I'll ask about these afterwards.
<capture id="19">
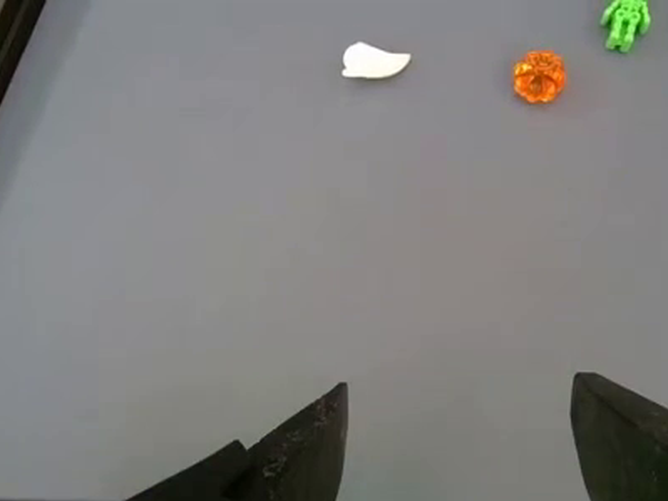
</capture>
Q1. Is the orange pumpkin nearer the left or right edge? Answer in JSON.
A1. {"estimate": "right"}

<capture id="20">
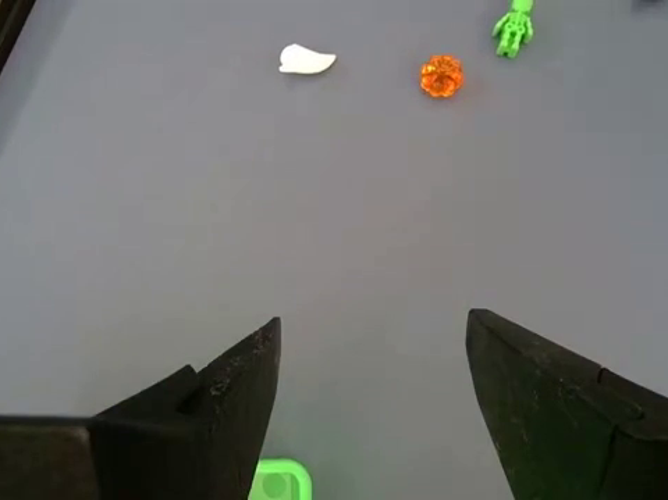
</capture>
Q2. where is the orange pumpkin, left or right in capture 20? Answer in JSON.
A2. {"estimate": "right"}

